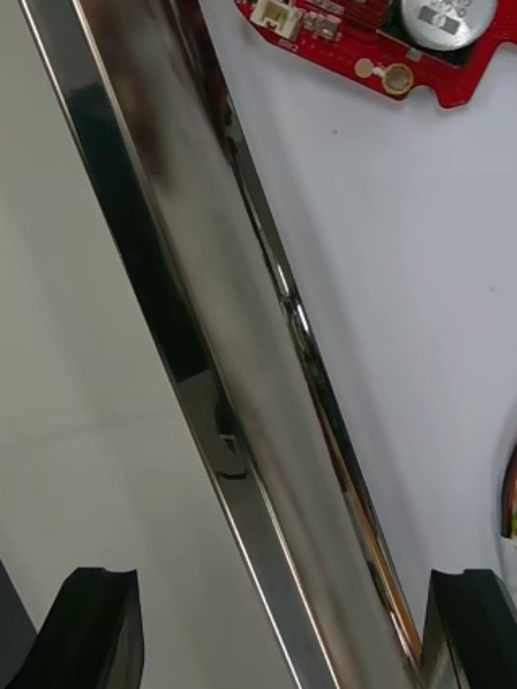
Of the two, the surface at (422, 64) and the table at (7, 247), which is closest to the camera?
surface at (422, 64)
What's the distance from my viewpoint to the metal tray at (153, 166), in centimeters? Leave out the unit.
12.0
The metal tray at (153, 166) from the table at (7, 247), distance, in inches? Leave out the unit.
2.7
